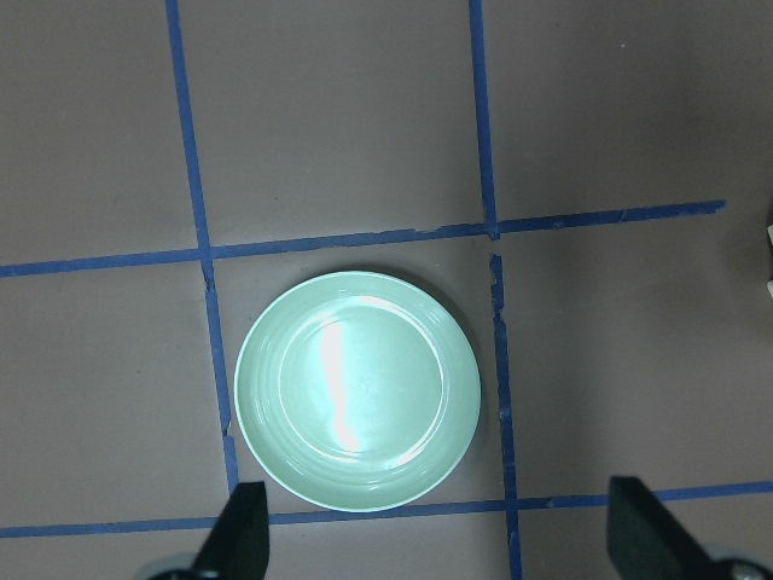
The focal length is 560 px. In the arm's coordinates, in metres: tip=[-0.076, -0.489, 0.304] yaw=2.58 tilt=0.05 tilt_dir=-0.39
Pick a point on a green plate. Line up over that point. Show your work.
Green plate: pixel (358, 388)
Spot straight below the gripper: (424, 317)
Offset right in the picture ≈ -0.058 m
Offset up in the picture ≈ -0.062 m
Picture right, in the arm's axes = (cos(yaw), sin(yaw)) = (cos(2.58), sin(2.58)) = (-0.846, 0.533)
Picture up, in the arm's axes = (-sin(yaw), cos(yaw)) = (-0.533, -0.846)
Move = offset right · picture right + offset up · picture up = -0.058 · (-0.846, 0.533) + (-0.062) · (-0.533, -0.846) = (0.082, 0.022) m
New position = tip + move = (-0.076, -0.489) + (0.082, 0.022) = (0.006, -0.467) m
Length of the move = √(0.082² + 0.022²) = 0.085 m
Lined up before moving (within 0.02 m)? 0.085 ≥ 0.02, so no
